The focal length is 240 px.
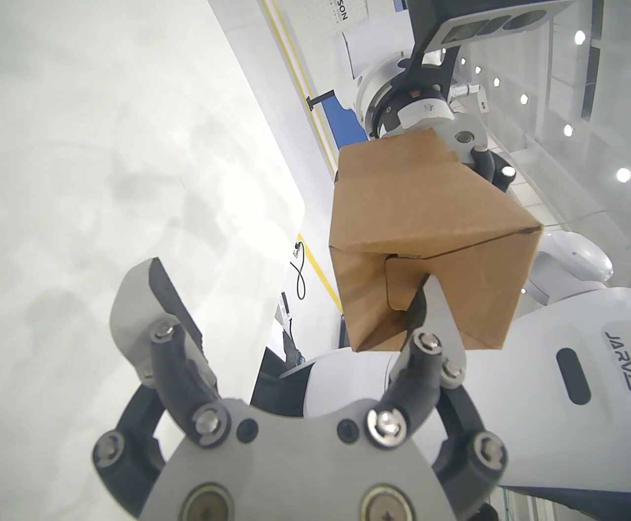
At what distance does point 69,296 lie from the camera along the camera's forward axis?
0.653 feet

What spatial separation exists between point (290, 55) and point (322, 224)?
1.82m

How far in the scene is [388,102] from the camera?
184mm

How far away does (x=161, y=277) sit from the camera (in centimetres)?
9.8

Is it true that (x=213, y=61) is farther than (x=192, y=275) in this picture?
Yes

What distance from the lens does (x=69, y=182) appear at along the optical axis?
0.681 feet

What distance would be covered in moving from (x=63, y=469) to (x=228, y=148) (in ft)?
1.53

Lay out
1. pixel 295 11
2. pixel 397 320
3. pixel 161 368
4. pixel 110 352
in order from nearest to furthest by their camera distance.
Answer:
pixel 161 368 < pixel 397 320 < pixel 110 352 < pixel 295 11

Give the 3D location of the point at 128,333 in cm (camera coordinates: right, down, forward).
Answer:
(-5.7, 2.3, 7.5)

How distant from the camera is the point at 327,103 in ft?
8.94

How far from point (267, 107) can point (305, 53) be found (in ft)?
3.77

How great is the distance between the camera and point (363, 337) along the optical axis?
0.14 metres

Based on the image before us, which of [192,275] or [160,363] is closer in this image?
[160,363]

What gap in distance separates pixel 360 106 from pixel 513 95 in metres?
6.15

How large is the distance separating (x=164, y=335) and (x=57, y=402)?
0.21 metres

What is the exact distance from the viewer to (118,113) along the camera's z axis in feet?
0.84

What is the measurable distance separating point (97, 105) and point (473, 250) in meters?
0.36

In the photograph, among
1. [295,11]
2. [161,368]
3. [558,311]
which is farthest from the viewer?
[295,11]

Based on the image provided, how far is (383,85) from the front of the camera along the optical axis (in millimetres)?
181

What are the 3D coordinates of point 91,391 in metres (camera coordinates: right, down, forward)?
(-0.193, 0.116, 0.202)

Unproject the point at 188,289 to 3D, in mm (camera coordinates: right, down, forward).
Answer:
(-152, 34, 315)

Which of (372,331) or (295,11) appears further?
(295,11)

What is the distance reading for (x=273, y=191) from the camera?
22.01 inches
